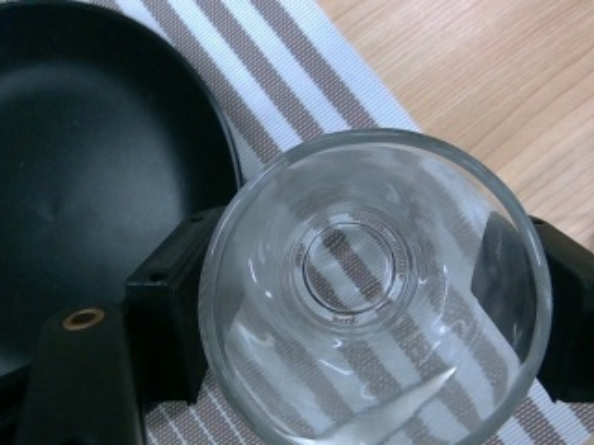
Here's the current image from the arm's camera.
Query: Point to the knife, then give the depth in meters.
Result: I can't spot any knife.
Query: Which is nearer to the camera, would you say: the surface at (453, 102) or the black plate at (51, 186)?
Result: the surface at (453, 102)
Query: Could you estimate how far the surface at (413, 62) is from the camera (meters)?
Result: 0.196m
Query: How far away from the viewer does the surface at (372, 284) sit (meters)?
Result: 0.177m
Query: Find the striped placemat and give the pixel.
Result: (301, 63)
